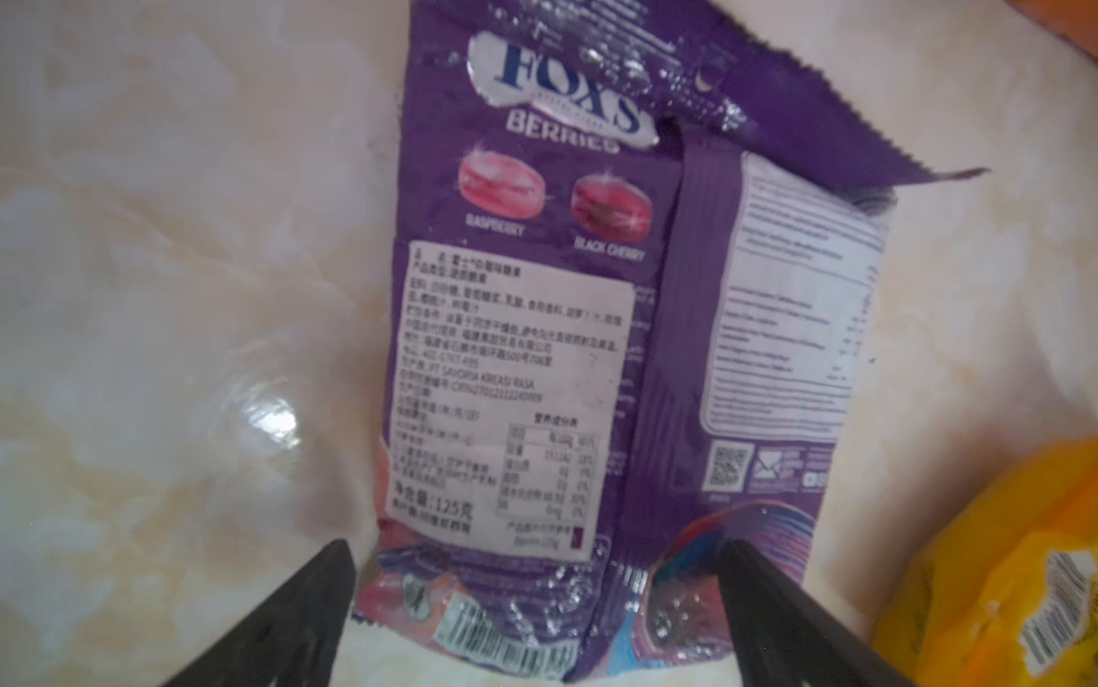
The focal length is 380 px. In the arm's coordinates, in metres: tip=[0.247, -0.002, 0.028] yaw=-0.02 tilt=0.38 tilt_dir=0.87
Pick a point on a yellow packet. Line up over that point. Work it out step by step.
Yellow packet: pixel (966, 638)
Spot straight below the gripper: (532, 565)
Offset right in the image ≈ 0.140 m
Offset up in the image ≈ -0.041 m
Image right, in the arm's axes = (cos(yaw), sin(yaw)) = (cos(-0.02), sin(-0.02)) = (1.000, -0.020)
Image up, in the arm's axes = (-sin(yaw), cos(yaw)) = (0.020, 1.000)
Move = offset right * image right + offset up * image up = 0.140 * (1.000, -0.020) + (-0.041) * (0.020, 1.000) = (0.139, -0.044) m
New position = tip + move = (0.247, -0.002) + (0.139, -0.044) = (0.386, -0.046) m
Distance to move = sqrt(0.139^2 + (-0.044)^2) = 0.146 m
Lined up before moving (within 0.02 m)? 0.146 >= 0.02, so no
